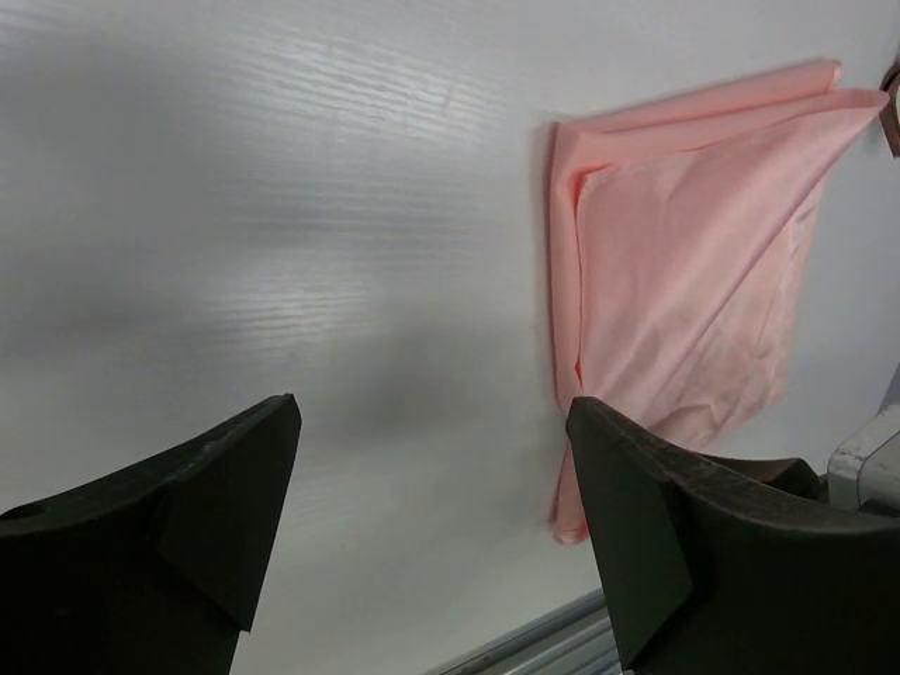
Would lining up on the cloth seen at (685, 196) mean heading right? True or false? true
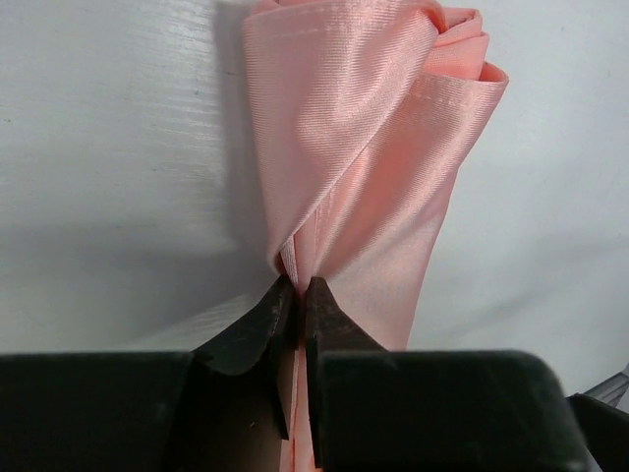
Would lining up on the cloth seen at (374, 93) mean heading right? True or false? true
